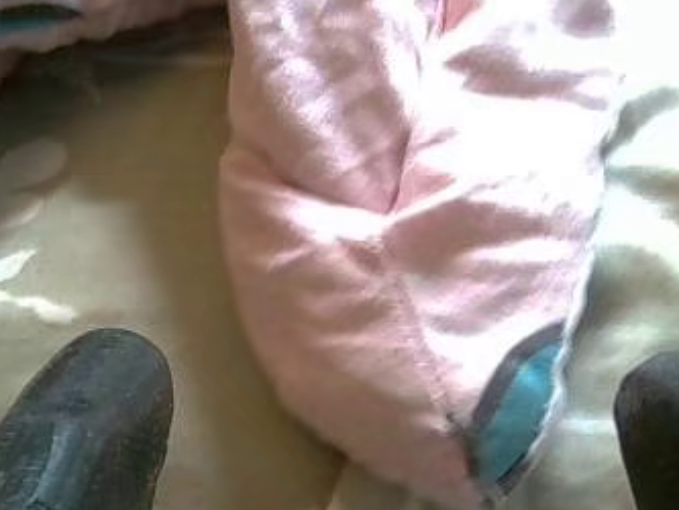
1. For this photo, is the quilt located at (414, 176) or the spot at (659, 362) closer to the camera?
The spot at (659, 362).
2. how far between the quilt located at (414, 176) and the spot at (525, 455)
~2.6 inches.
3. Work out how far the spot at (284, 94) is from the camera's viewpoint.
~7.5 inches.
4. Distance of the spot at (496, 17) from the lens?
~7.9 inches.
5. Compare the depth of the spot at (111, 174) and the spot at (453, 268); which is closer to the camera?
The spot at (453, 268).
6. Measure how much further back the spot at (284, 490) is relative to the spot at (525, 455).
~1.2 inches.
